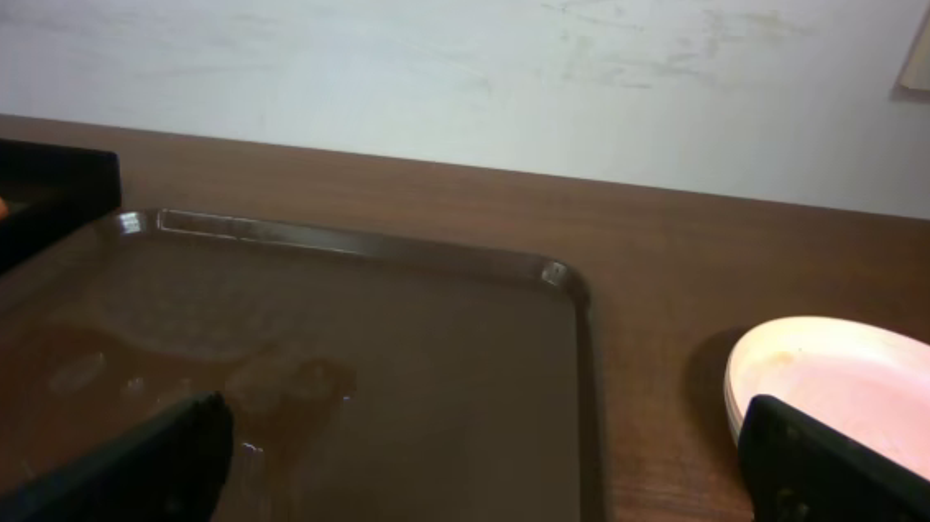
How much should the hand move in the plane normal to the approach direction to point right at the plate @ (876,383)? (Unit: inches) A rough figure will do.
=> right: 10 in / down: 6 in
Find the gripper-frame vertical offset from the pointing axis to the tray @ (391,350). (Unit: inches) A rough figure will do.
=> down: 6 in
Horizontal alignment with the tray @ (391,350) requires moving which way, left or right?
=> left
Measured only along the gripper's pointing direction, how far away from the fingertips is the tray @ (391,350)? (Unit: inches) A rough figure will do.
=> 8 in
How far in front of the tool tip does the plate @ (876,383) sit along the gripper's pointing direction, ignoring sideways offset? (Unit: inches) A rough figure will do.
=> 8 in
